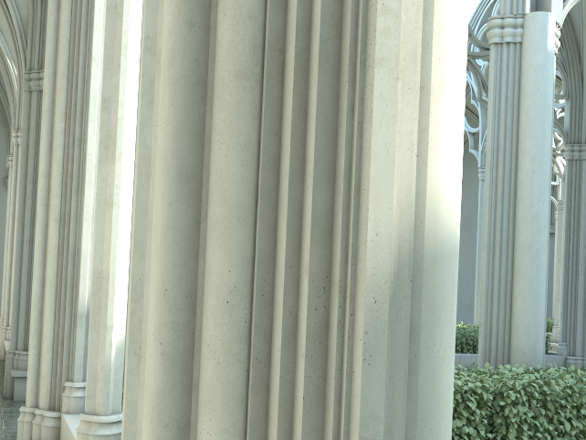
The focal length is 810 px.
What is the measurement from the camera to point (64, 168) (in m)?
5.87

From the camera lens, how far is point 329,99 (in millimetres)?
1460

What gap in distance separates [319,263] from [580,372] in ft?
17.9

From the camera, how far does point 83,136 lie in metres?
5.80

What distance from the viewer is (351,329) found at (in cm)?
139

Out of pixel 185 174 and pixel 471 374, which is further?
pixel 471 374

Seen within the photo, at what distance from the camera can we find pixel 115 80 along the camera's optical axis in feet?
14.7

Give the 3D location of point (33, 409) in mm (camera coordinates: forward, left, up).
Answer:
(5785, 1851, -1352)

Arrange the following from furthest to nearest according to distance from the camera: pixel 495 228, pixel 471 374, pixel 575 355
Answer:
pixel 575 355, pixel 495 228, pixel 471 374

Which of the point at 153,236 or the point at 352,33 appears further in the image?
the point at 153,236

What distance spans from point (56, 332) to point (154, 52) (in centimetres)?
311

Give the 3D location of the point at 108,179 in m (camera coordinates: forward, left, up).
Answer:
(4.44, 1.00, 0.22)

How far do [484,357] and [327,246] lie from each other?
606 centimetres

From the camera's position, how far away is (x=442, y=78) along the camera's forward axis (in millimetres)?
1690

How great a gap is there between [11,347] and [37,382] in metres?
4.63

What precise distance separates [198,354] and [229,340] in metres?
0.10

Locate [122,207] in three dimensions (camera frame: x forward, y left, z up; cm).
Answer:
(446, 93, 6)

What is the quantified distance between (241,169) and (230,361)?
1.17 feet

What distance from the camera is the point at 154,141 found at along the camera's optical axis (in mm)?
3237

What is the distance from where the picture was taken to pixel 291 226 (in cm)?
147

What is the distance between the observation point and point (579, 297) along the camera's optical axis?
1301 centimetres

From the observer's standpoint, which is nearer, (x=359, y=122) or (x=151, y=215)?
(x=359, y=122)

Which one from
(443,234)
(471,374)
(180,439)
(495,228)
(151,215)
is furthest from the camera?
(495,228)
